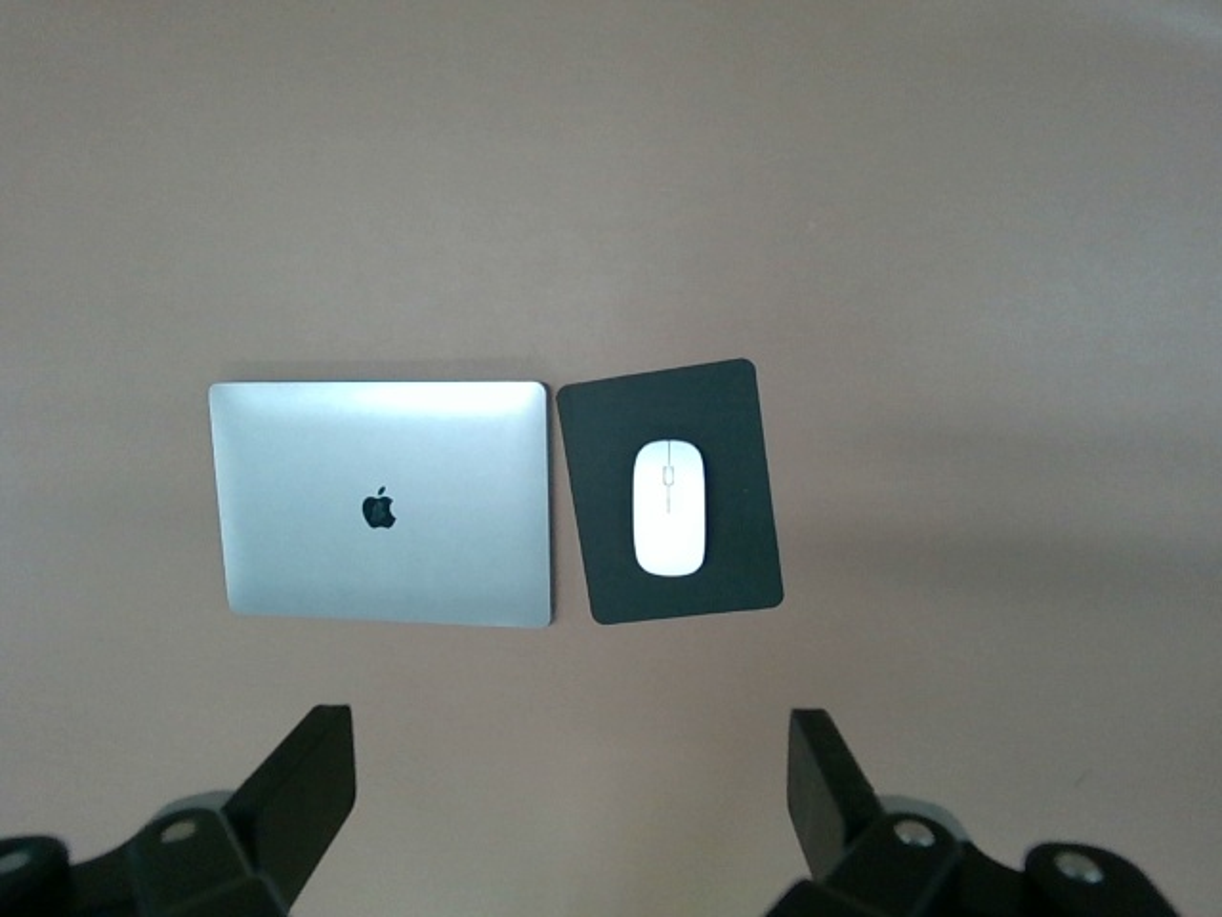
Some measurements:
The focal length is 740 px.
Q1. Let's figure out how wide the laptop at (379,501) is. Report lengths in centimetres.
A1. It's about 21.0 cm across.

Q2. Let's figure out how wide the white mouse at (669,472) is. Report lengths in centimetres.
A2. It's about 5.7 cm across.

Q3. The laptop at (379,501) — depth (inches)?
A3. I'd estimate 25.3 in.

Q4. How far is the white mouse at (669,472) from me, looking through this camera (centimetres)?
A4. 59.5 cm, roughly.

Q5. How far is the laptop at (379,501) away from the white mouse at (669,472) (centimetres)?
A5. Close to 25.5 cm.

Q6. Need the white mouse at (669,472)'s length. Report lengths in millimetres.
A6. I'd say 111 mm.

